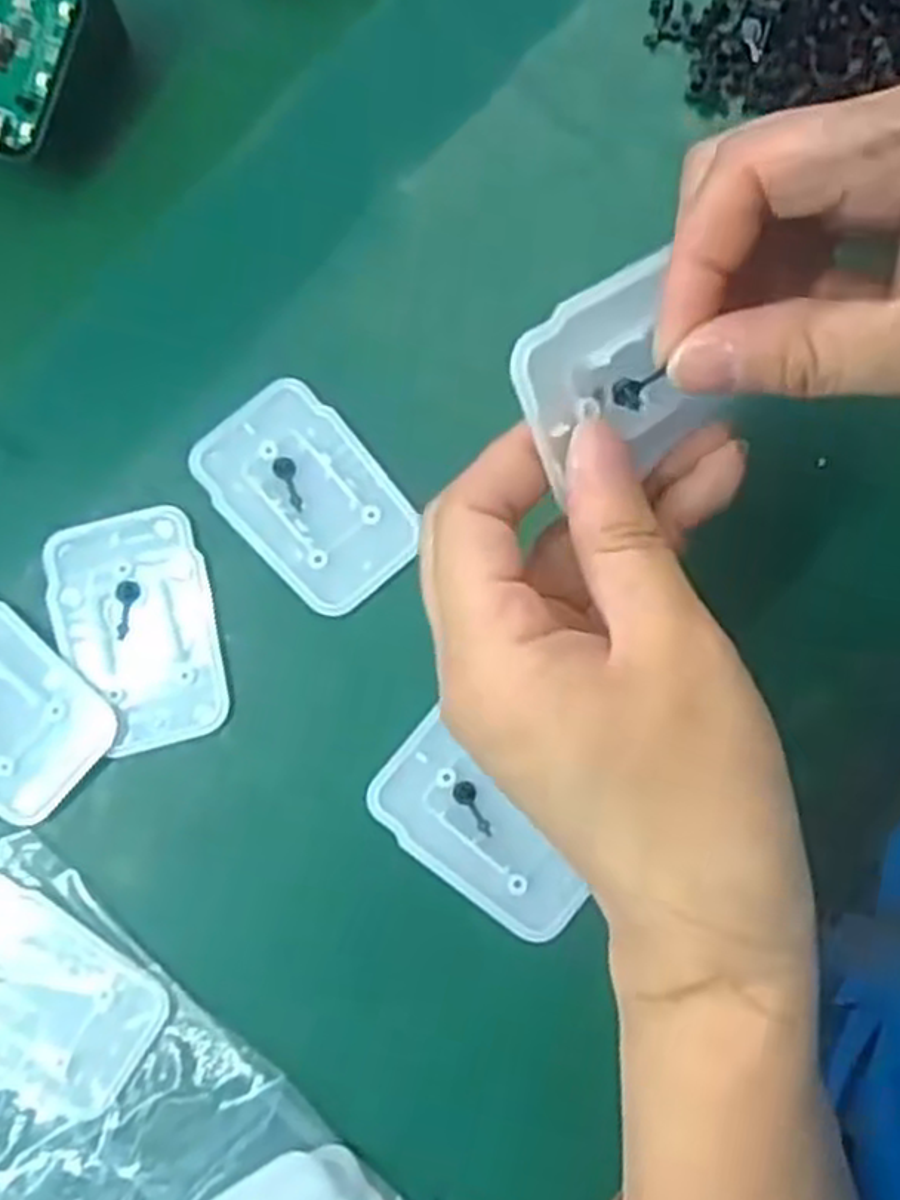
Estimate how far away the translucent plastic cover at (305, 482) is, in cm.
31.6
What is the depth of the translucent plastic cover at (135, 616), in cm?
30.6
